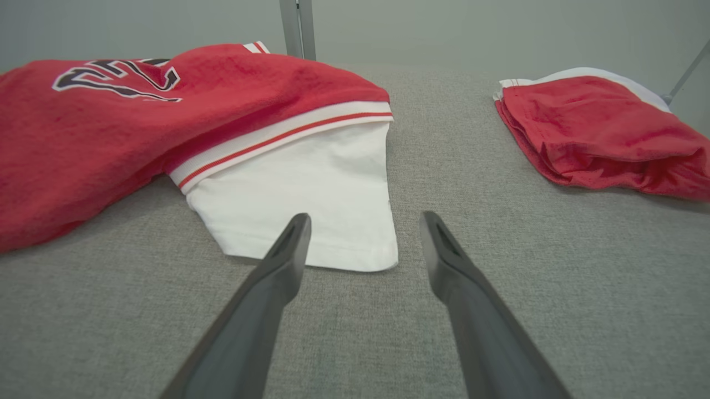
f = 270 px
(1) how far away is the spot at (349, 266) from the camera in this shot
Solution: roughly 6.2 in
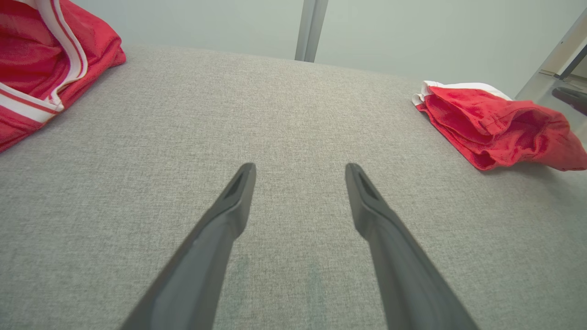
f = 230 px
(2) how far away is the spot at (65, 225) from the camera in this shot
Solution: roughly 5.4 in
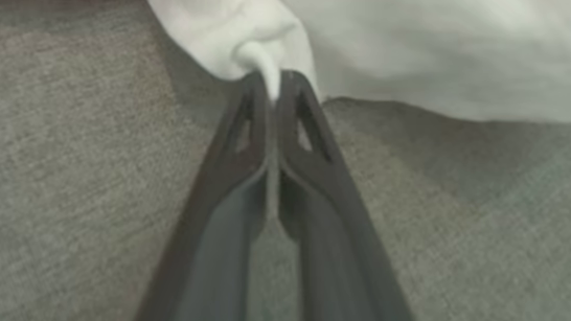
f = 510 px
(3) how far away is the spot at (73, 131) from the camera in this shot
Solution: roughly 4.1 in
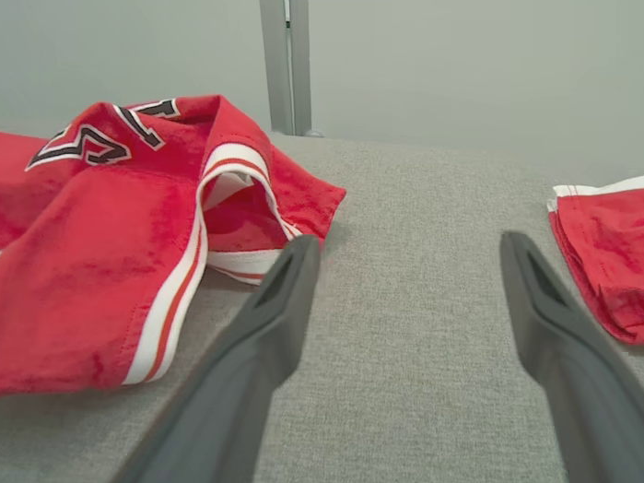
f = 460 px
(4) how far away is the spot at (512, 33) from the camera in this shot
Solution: roughly 26.6 in
